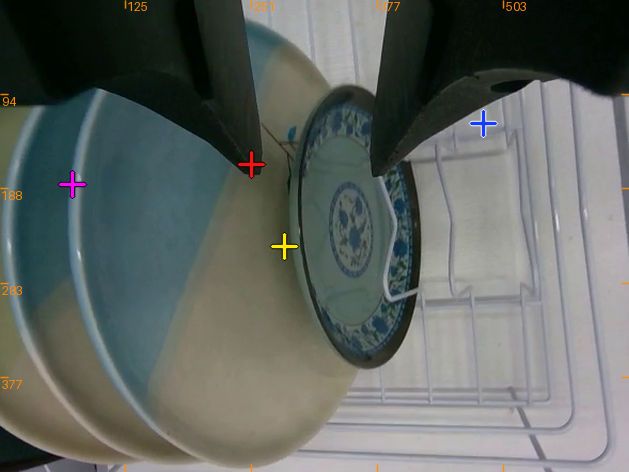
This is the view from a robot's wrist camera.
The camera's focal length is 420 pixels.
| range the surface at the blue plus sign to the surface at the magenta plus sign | 10.0 inches |
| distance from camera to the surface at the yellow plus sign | 8.4 inches |
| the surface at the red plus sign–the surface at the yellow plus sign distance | 3.5 inches |
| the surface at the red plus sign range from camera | 5.0 inches |
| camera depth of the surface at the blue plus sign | 11.2 inches |
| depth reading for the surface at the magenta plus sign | 5.0 inches |
